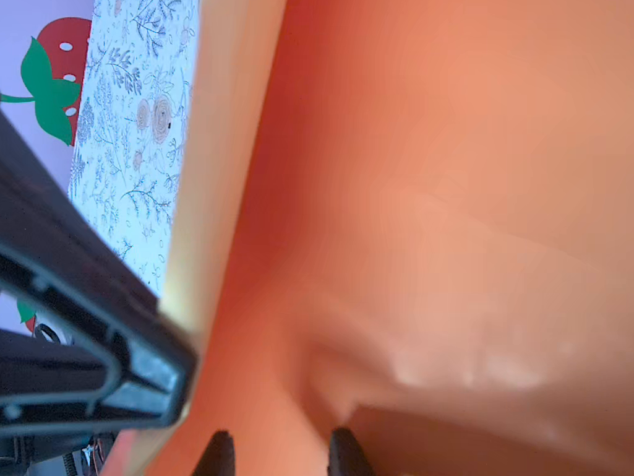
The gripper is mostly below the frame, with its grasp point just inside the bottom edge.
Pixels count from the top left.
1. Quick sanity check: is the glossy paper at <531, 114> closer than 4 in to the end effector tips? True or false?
true
